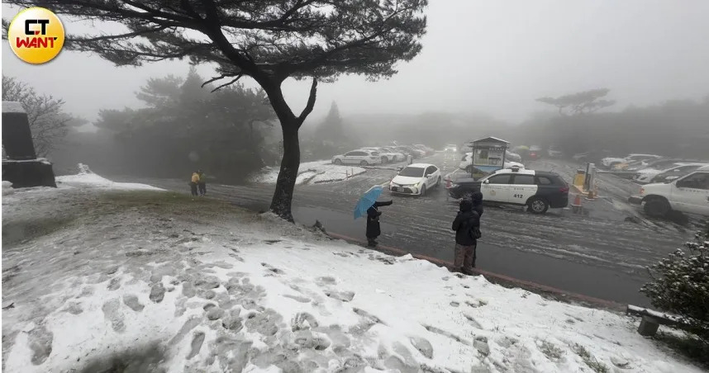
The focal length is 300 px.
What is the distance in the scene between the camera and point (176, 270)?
4.11 m

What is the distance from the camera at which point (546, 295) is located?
5496 millimetres

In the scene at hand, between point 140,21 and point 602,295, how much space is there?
40.9 feet

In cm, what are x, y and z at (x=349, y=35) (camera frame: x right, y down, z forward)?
(-13, -431, 844)

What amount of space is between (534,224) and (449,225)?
2848mm

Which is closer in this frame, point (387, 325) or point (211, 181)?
point (387, 325)

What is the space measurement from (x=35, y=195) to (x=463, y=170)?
76.8 ft

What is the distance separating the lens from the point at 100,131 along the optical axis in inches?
1635

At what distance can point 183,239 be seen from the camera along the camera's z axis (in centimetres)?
549

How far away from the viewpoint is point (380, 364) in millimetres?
2623

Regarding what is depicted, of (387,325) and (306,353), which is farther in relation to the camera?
(387,325)

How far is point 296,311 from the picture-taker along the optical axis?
10.5 feet

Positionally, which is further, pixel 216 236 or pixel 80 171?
pixel 80 171

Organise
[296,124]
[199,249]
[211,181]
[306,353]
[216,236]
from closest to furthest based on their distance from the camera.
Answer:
[306,353]
[199,249]
[216,236]
[296,124]
[211,181]

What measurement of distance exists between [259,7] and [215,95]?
25.1 meters

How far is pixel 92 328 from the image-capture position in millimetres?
3027

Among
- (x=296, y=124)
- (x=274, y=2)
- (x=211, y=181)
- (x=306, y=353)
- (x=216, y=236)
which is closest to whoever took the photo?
(x=306, y=353)

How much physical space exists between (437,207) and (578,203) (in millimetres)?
5593

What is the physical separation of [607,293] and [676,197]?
8.02m

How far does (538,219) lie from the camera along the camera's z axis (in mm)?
10422

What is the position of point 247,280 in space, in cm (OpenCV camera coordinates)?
(-137, 122, 379)

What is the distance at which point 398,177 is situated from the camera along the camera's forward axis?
1522 cm

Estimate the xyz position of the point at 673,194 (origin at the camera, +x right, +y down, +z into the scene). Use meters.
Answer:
(11.17, 0.28, 10.36)
